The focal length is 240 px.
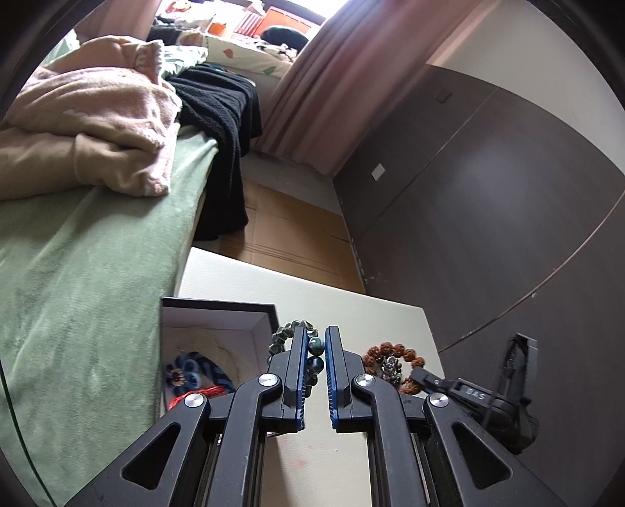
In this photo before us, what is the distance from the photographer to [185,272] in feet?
0.798

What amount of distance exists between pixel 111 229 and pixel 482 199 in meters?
0.997

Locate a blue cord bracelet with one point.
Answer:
(188,371)

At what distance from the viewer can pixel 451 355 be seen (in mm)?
673

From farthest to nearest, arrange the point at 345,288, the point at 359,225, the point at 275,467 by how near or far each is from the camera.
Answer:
1. the point at 359,225
2. the point at 345,288
3. the point at 275,467

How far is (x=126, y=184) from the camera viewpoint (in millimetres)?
234

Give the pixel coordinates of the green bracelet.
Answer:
(315, 346)

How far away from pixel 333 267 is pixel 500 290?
2.420ft

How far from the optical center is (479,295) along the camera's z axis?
0.641 metres

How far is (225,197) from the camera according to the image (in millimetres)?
656

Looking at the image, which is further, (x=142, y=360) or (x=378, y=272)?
(x=378, y=272)

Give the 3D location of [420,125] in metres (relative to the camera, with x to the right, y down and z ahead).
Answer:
(0.564, -0.772, 1.016)

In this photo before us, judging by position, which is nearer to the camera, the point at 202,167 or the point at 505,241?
the point at 202,167

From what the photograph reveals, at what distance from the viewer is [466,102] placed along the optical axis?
0.754m

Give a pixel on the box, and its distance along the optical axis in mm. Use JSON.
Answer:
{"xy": [219, 312], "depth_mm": 195}

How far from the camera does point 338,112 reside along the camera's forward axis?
124.5 cm

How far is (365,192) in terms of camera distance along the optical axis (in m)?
1.331

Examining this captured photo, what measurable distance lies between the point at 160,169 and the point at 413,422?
1.300 feet

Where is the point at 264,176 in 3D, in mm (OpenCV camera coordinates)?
(-289, -544, 1293)

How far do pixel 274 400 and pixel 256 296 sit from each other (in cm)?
21.4
